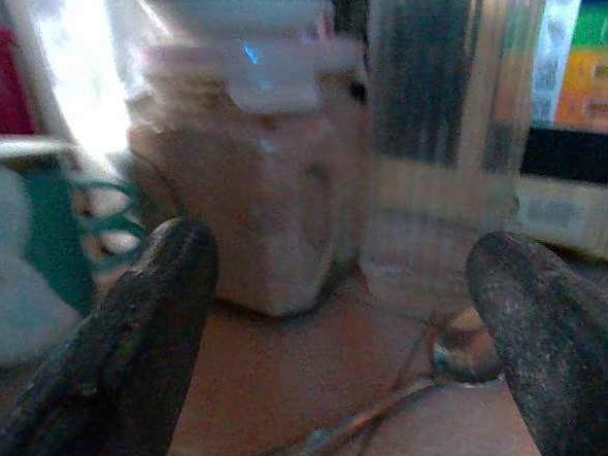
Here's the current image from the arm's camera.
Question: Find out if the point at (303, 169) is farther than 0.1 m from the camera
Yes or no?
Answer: Yes.

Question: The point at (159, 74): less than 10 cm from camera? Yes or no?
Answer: No.

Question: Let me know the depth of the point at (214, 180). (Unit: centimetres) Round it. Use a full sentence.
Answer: Seen from the camera, the point at (214, 180) lies at a depth of 21 cm.

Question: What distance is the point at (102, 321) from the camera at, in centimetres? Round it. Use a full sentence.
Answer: The z-distance from the camera to the point at (102, 321) is 7 cm.

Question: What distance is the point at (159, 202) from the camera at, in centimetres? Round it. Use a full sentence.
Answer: From where the picture was taken, the point at (159, 202) is about 24 cm away.

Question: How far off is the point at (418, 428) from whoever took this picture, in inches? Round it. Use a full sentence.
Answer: In this image, the depth of the point at (418, 428) is roughly 7 in.

